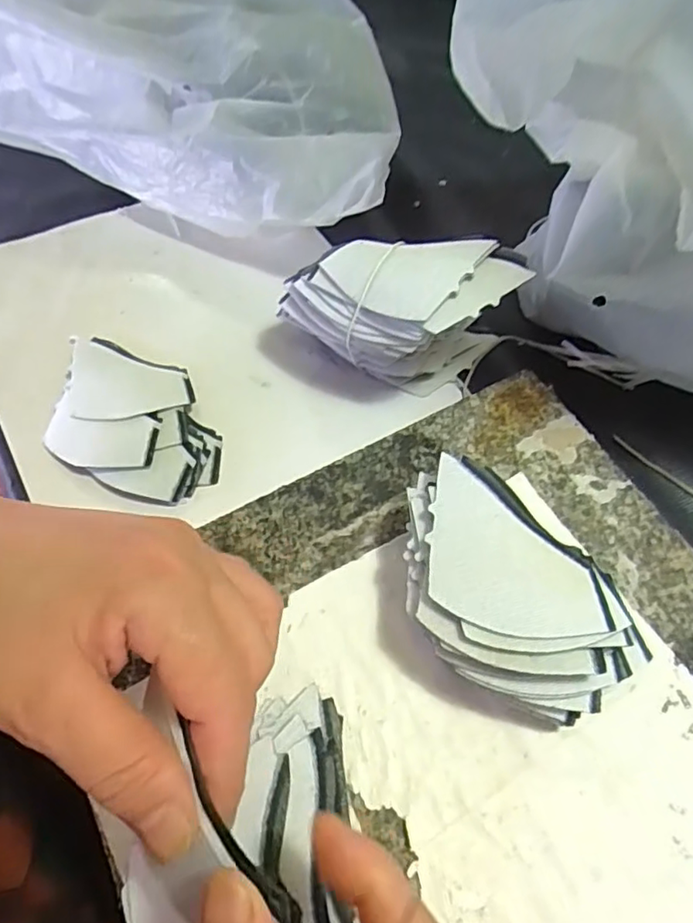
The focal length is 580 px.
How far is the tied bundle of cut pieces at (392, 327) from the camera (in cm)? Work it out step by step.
Opposite edges: (285, 283), (527, 281)
Real span ~ 14.4 cm
Apparent span = sqrt((527 - 285)**2 + (283 - 281)**2) = 242 px
Distance from the camera = focal length * real span / apparent span = 580 * 14.4 / 242 = 34.5 cm
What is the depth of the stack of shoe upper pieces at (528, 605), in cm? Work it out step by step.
Opposite edges: (407, 489), (627, 681)
Real span ~ 12.9 cm
Apparent span = sqrt((627 - 407)**2 + (681 - 489)**2) = 292 px
Distance from the camera = focal length * real span / apparent span = 580 * 12.9 / 292 = 25.6 cm
